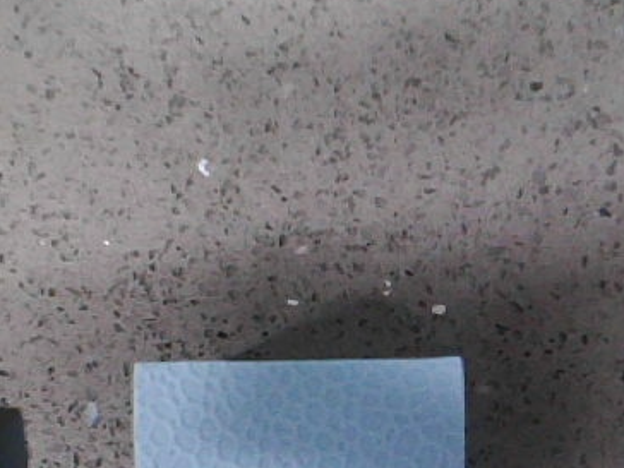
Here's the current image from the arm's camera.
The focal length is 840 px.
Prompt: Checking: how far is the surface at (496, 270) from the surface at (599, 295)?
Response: 2.5 cm.

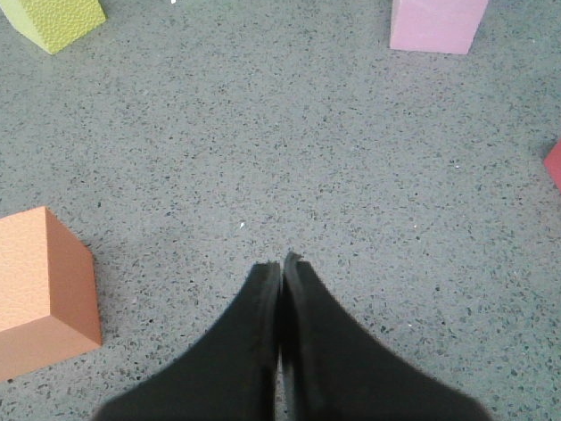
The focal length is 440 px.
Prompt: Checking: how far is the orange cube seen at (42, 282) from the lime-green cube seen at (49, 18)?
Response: 25.5 cm.

